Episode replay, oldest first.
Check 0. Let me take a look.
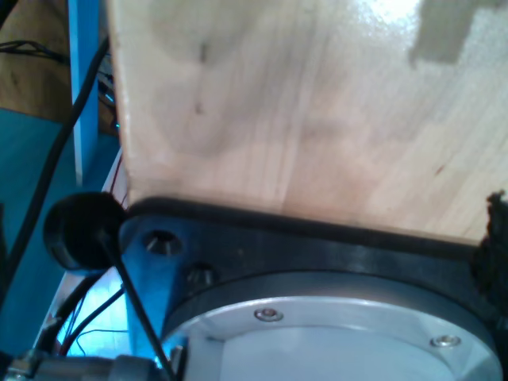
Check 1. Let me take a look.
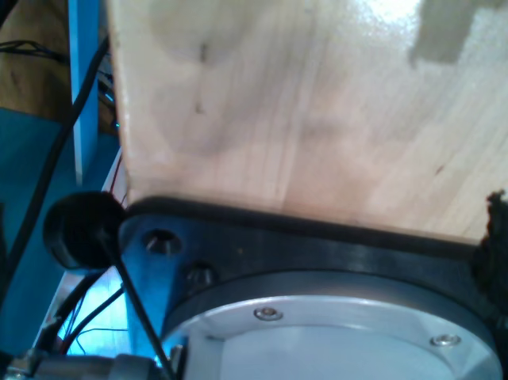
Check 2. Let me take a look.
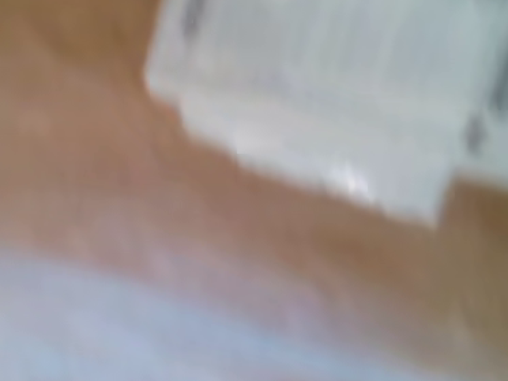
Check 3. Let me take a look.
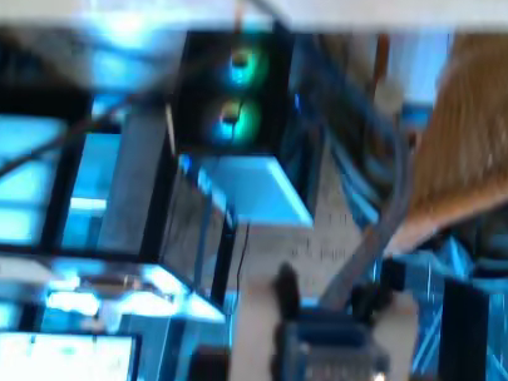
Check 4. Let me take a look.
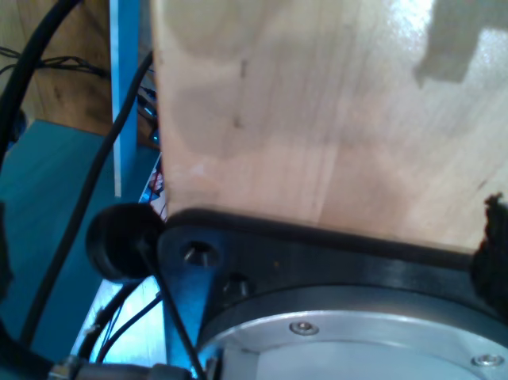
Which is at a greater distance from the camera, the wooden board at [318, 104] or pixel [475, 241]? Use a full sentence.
Comparing how far the wooden board at [318, 104] and pixel [475, 241] are from the camera, the farther is pixel [475, 241].
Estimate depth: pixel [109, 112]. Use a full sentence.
The camera sees pixel [109, 112] at a depth of 1174 millimeters.
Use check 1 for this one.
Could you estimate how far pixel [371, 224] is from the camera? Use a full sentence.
Pixel [371, 224] is at a depth of 137 millimeters.
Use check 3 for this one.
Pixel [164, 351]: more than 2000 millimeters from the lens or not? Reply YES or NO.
YES.
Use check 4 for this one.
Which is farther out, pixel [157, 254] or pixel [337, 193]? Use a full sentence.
In terms of distance to the camera, between pixel [157, 254] and pixel [337, 193] the larger belongs to pixel [157, 254].
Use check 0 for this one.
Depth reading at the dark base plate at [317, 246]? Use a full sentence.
The dark base plate at [317, 246] is at a depth of 137 millimeters.
